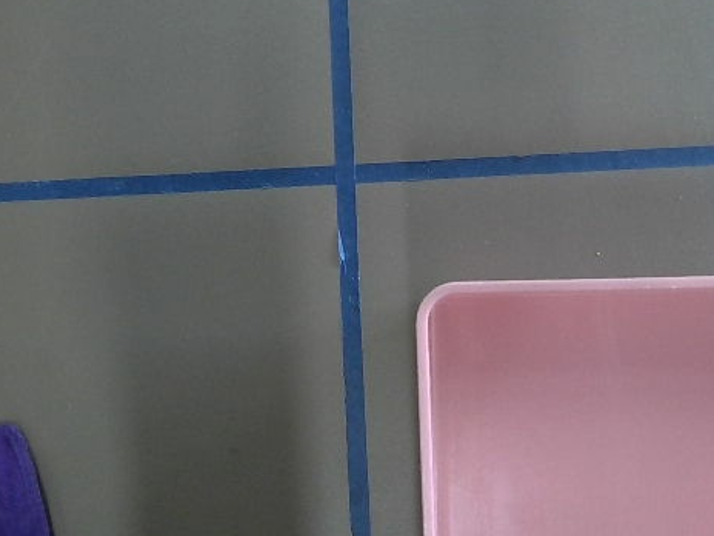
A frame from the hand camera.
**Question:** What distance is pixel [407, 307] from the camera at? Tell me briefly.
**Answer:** Pixel [407, 307] appears at a camera distance of 14.4 inches.

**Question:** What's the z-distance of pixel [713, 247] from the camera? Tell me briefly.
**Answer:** Seen from the camera, pixel [713, 247] lies at a depth of 14.1 inches.

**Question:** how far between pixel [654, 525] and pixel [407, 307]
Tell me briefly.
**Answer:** distance from pixel [654, 525] to pixel [407, 307] is roughly 6.4 inches

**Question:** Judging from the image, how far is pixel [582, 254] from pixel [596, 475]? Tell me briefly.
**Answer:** Straight-line distance, pixel [582, 254] to pixel [596, 475]: 4.3 inches.

